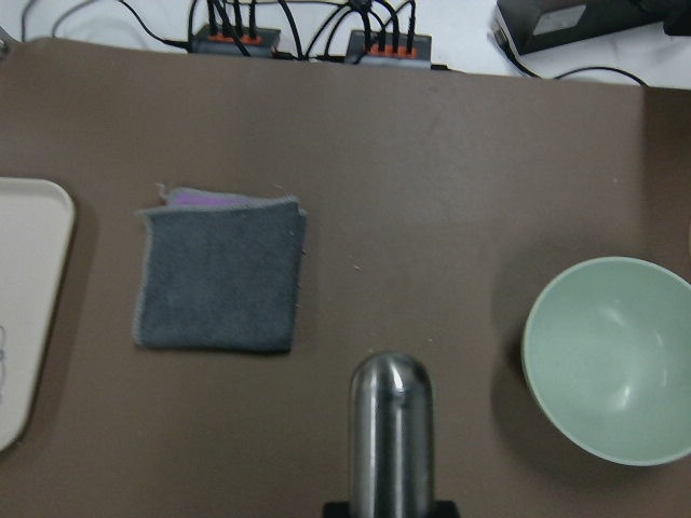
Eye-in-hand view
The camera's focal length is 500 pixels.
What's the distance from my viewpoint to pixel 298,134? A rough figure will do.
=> 44 cm
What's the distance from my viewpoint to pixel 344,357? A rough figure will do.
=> 38 cm
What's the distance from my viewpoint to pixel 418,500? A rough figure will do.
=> 11 cm
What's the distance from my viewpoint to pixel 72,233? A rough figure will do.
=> 42 cm
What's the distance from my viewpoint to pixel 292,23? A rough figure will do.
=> 53 cm
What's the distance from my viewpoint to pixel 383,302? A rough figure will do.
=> 39 cm
